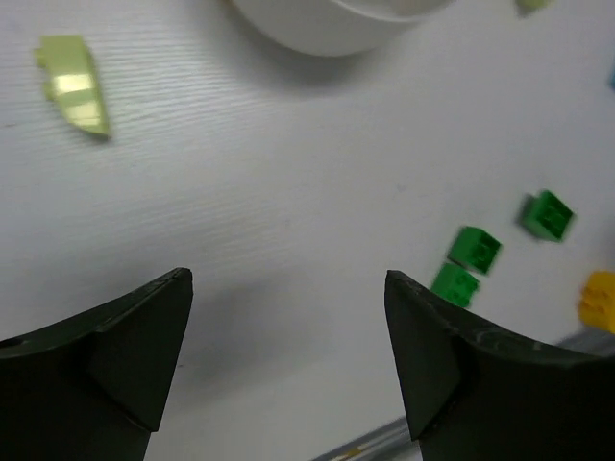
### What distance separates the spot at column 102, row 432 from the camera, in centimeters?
Roughly 8.4 cm.

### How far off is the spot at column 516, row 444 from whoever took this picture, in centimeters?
It's 6.2 cm away.

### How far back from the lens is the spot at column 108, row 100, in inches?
It's roughly 8.7 in from the lens.

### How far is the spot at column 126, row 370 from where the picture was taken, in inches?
3.7 in, roughly.

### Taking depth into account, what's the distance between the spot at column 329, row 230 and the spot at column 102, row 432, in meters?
Looks like 0.219 m.

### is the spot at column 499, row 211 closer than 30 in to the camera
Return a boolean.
true

